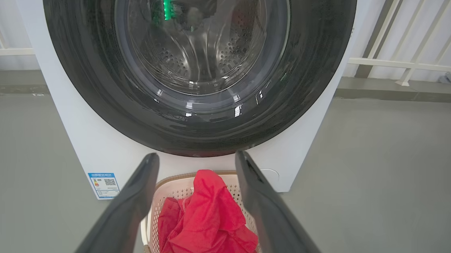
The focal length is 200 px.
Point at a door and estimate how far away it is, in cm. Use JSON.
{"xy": [199, 63], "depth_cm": 38.2}
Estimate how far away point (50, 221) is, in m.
0.51
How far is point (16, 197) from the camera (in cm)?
55.5
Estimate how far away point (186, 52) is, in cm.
36.9
